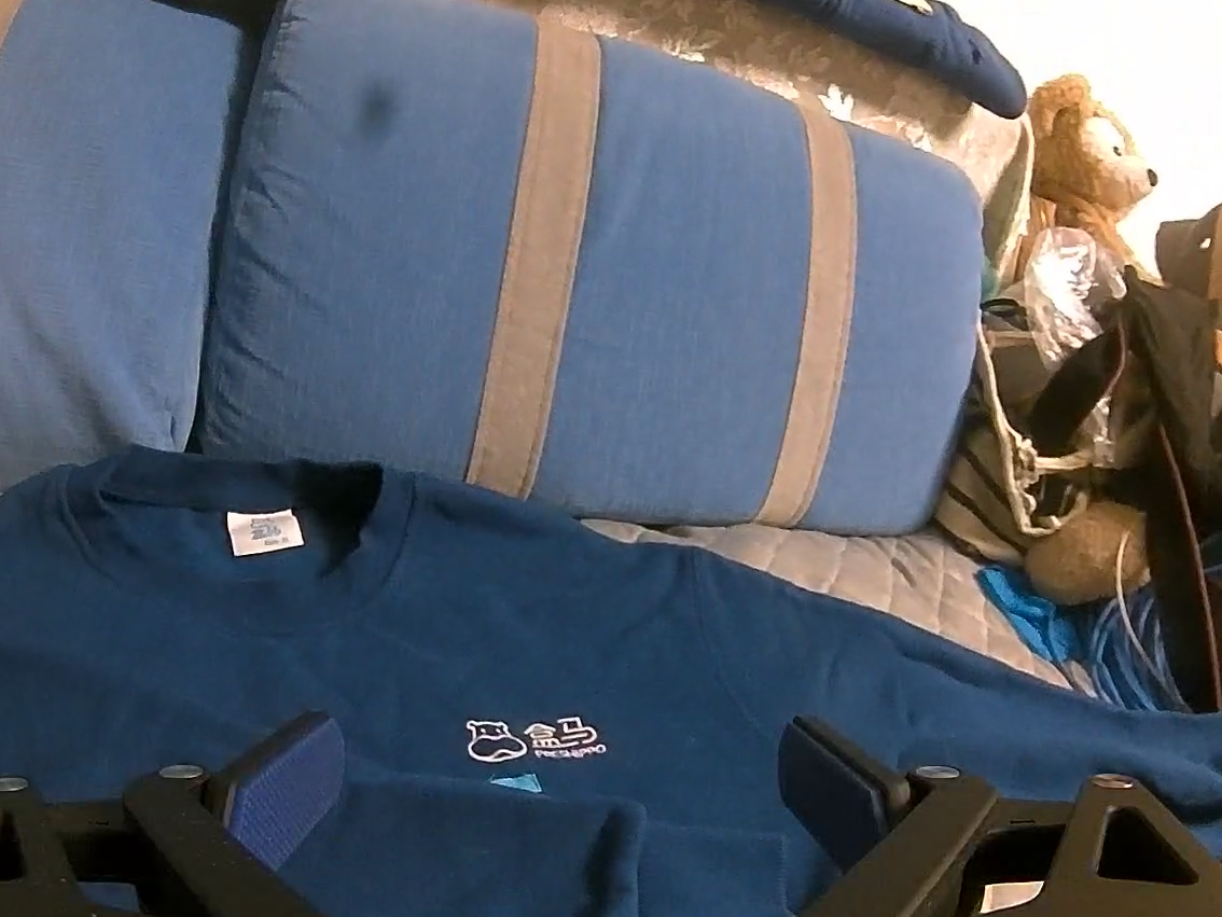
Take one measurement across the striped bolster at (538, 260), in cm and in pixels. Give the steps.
Real size ≈ 4.3 cm
Edge pixels: (505, 255), (576, 266)
Size in pixels = √((576 − 505)² + (266 − 255)²) = 72 px
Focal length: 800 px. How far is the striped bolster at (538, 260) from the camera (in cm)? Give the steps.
Depth = focal length × real size ÷ size in pixels = 800 × 4.3 ÷ 72 = 47.8 cm
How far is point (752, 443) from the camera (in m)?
0.543
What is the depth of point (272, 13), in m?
0.398
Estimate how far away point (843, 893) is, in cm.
7.0
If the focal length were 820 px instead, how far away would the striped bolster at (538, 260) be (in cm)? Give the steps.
Depth = focal length × real size ÷ size in pixels = 820 × 4.3 ÷ 72 = 49.0 cm
